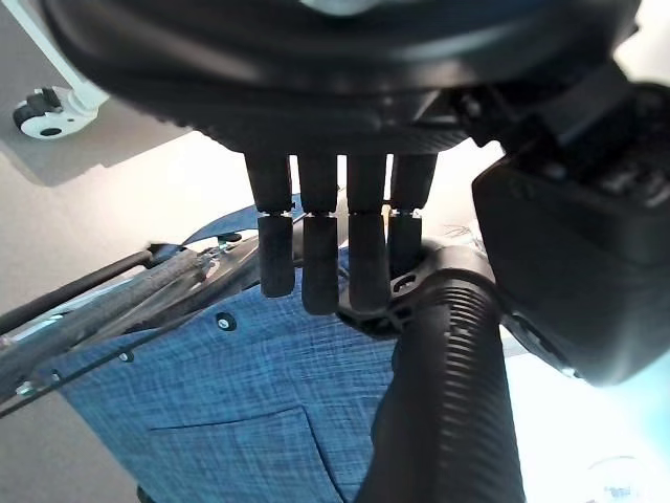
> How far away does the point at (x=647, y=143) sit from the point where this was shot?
approximately 4.9 cm
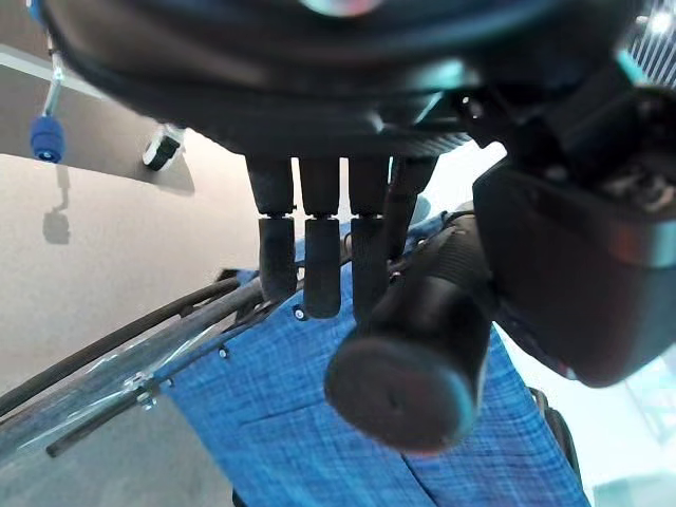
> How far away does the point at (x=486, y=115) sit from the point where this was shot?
approximately 6.0 cm
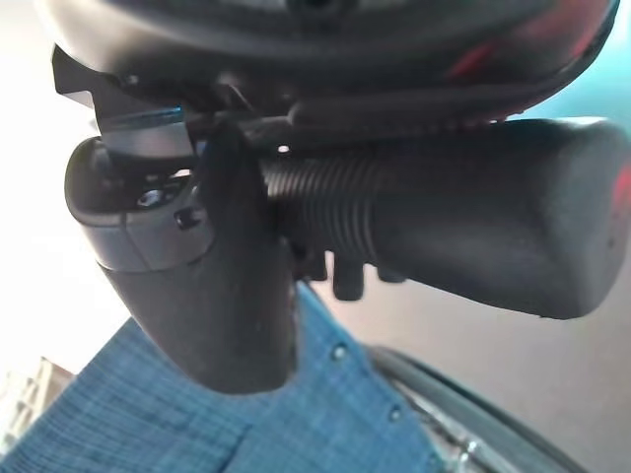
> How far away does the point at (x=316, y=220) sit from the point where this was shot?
approximately 8.2 cm
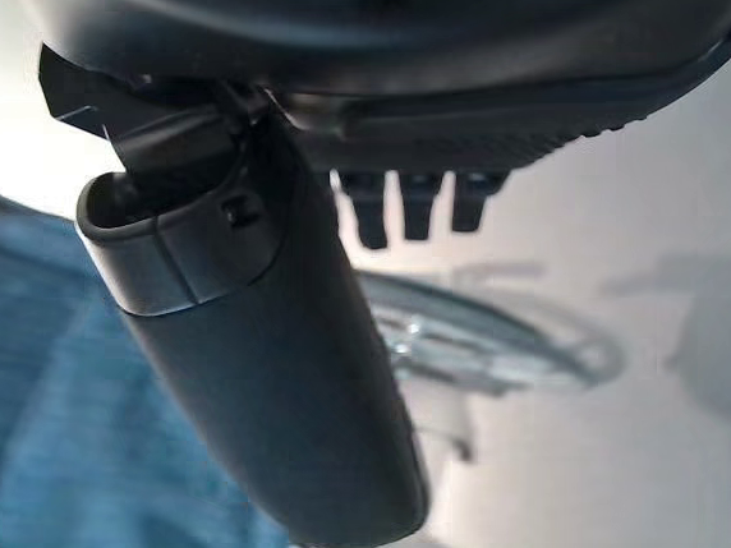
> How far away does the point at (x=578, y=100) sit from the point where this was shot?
approximately 5.9 cm
